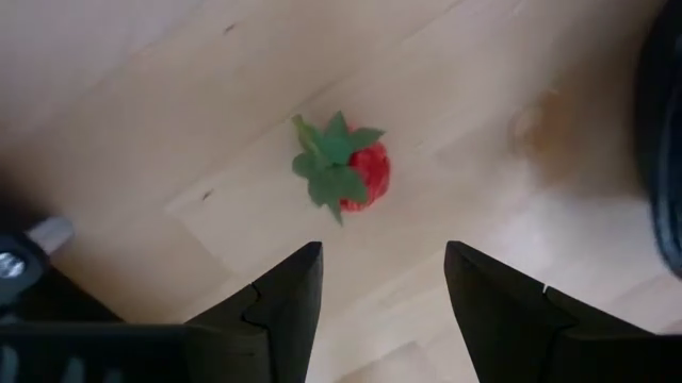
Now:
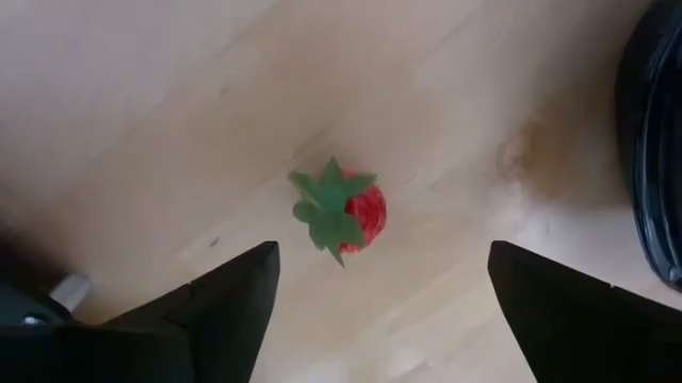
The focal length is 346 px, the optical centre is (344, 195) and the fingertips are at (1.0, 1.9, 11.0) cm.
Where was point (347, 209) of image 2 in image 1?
[351, 162]
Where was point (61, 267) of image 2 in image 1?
[41, 212]
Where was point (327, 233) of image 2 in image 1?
[327, 190]
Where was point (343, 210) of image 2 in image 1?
[347, 163]
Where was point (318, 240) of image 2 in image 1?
[316, 197]
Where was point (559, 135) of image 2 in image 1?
[574, 111]
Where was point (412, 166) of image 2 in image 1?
[421, 129]
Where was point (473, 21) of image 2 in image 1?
out of view
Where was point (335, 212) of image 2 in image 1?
[337, 165]
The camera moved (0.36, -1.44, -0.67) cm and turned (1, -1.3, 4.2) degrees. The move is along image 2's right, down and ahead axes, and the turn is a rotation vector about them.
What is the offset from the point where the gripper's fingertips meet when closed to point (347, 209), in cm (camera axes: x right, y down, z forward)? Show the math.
Same point in image 1: (351, 162)
Lens distortion: small
With the camera's turn undone = (351, 162) rotated by (-1, 1.3, -4.2) degrees = (357, 167)
Parallax in y = 167 - 209 = -42 px
Pixels from centre = 167 - 195 = -28 px
Depth = (focal length * move down - pixels from centre * move ahead) / parallax = (346 * (-1.44) - (-28) * (-0.67)) / (-42) = (-498.24 - 18.76) / (-42) = -517 / (-42) = 12.3 cm
Right of the camera = (x - centre x) * depth / focal length = (347 - 344) * 12.3 / 346 = 0.1 cm
Down from the camera = (y - centre y) * depth / focal length = (209 - 195) * 12.3 / 346 = 0.5 cm
From the fingertips = (right, down, depth) - fingertips = (0.1, 0.5, 12.3) - (1.0, 1.9, 11.0) = (-0.9, -1.4, 1.3) cm
If I closed now, would that point be between the fingertips? no
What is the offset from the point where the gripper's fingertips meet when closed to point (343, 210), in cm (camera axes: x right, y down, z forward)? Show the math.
Same point in image 1: (347, 163)
Lens distortion: small
With the camera's turn undone = (347, 163) rotated by (-1, 1.3, -4.2) degrees = (353, 169)
Parallax in y = 169 - 210 = -41 px
Pixels from centre = 169 - 195 = -26 px
Depth = (focal length * move down - pixels from centre * move ahead) / parallax = (346 * (-1.44) - (-26) * (-0.67)) / (-41) = (-498.24 - 17.42) / (-41) = -515.66 / (-41) = 12.6 cm
Right of the camera = (x - centre x) * depth / focal length = (343 - 344) * 12.6 / 346 = 0.0 cm
Down from the camera = (y - centre y) * depth / focal length = (210 - 195) * 12.6 / 346 = 0.5 cm
From the fingertips = (right, down, depth) - fingertips = (0.0, 0.5, 12.6) - (1.0, 1.9, 11.0) = (-1.0, -1.4, 1.6) cm
If I closed now, would that point be between the fingertips? no
